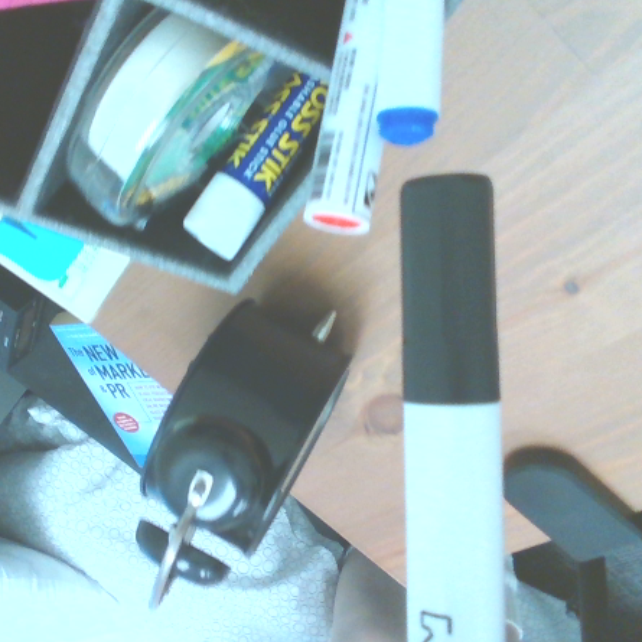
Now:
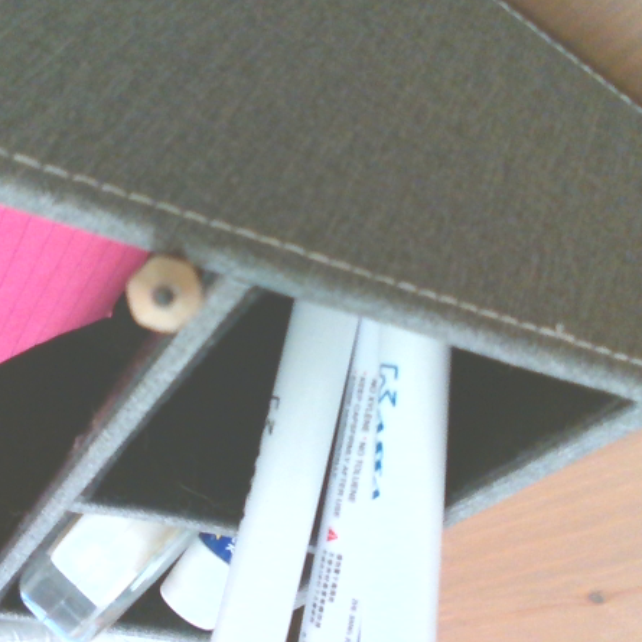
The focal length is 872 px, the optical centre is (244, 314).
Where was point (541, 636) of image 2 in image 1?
[521, 355]
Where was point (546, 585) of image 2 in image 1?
[525, 280]
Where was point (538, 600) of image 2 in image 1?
[518, 304]
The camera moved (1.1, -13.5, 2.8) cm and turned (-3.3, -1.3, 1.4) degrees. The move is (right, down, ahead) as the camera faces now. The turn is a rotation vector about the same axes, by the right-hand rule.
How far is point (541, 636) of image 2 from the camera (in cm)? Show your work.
Same point in image 1: (521, 355)
Lens distortion: small
Corrected for the turn = (521, 355) rotated by (3.3, 1.3, -1.4) degrees = (543, 298)
Disparity in y = 298 - 636 = -338 px
Pixels from centre = 298 - 314 = -16 px
Depth = (focal length × move down - pixels from centre × move ahead) / disparity = (872 × (-13.5) - (-16) × 2.8) / (-338) = (-11772 - (-44.8)) / (-338) = -11727.2 / (-338) = 34.7 cm
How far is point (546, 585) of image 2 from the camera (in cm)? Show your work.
Same point in image 1: (525, 280)
Lens distortion: small
Corrected for the turn = (525, 280) rotated by (3.3, 1.3, -1.4) degrees = (547, 222)
Disparity in y = 222 - 585 = -363 px
Pixels from centre = 222 - 314 = -92 px
Depth = (focal length × move down - pixels from centre × move ahead) / disparity = (872 × (-13.5) - (-92) × 2.8) / (-363) = (-11772 - (-257.6)) / (-363) = -11514.4 / (-363) = 31.7 cm
